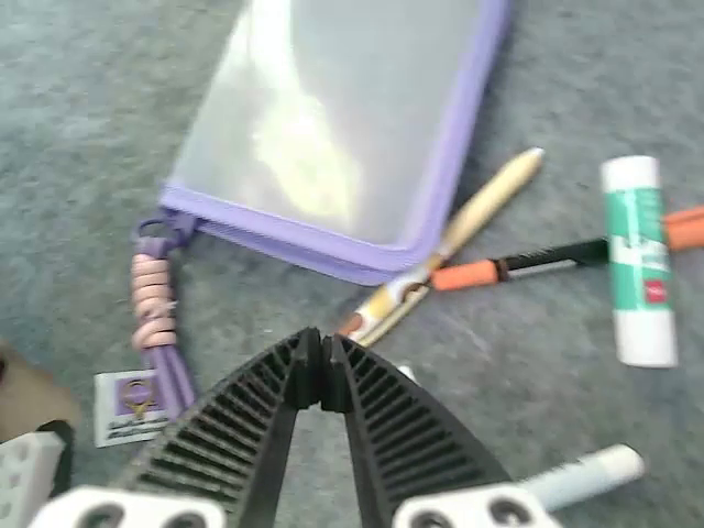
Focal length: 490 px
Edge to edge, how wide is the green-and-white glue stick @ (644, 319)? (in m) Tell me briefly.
The span of the green-and-white glue stick @ (644, 319) from edge to edge is 0.024 meters.
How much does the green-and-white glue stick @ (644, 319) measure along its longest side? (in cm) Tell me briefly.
A ruler laid along the green-and-white glue stick @ (644, 319) would read about 8.5 centimeters.
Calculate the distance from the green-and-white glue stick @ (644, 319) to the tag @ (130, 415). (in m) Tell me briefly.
The green-and-white glue stick @ (644, 319) and the tag @ (130, 415) are 0.211 meters apart.
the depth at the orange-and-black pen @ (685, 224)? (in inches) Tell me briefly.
Looking through the camera, the orange-and-black pen @ (685, 224) is about 8.5 inches away.
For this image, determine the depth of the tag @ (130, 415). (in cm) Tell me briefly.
The range from the camera to the tag @ (130, 415) is 20.4 centimeters.
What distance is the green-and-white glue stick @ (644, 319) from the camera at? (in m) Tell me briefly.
The estimated depth of the green-and-white glue stick @ (644, 319) from the camera is 0.198 meters.
